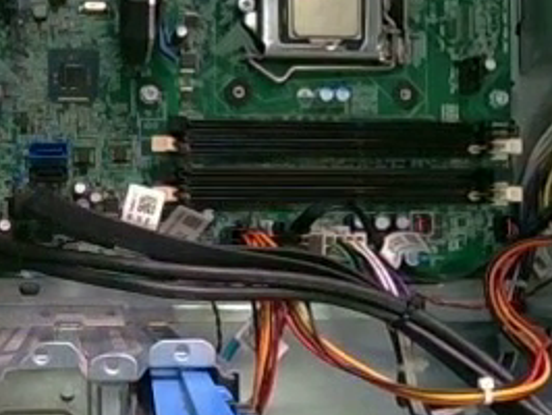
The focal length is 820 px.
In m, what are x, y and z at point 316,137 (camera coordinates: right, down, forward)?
(0.017, -0.030, 0.365)

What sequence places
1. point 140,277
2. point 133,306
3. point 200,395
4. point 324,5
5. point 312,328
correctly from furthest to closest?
point 324,5 > point 133,306 > point 312,328 > point 140,277 > point 200,395

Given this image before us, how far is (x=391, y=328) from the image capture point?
0.314 m

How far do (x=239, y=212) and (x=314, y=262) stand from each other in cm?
5.9

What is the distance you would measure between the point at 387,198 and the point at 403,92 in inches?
1.90

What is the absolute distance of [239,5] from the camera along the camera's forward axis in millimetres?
361

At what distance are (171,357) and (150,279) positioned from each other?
0.075 metres

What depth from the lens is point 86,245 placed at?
0.941 ft

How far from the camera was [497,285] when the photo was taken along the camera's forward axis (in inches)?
13.89

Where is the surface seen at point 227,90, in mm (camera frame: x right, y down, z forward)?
(-22, -50, 358)

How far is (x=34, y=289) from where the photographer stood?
0.339 m

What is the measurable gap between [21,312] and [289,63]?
0.158 m

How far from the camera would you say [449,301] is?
1.237 ft

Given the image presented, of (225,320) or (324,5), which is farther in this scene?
(324,5)

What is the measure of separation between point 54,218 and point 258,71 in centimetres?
12.5

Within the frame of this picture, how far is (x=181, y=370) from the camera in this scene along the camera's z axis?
0.203m

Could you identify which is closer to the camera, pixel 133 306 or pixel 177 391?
pixel 177 391

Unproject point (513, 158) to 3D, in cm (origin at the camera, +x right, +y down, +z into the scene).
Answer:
(10.2, -2.1, 37.8)

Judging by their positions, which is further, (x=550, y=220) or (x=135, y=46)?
(x=550, y=220)

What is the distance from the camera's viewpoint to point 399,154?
374 millimetres

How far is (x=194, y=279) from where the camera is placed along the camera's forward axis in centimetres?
28.2

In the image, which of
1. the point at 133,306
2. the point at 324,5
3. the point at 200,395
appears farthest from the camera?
the point at 324,5

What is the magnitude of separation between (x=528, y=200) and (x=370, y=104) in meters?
0.081
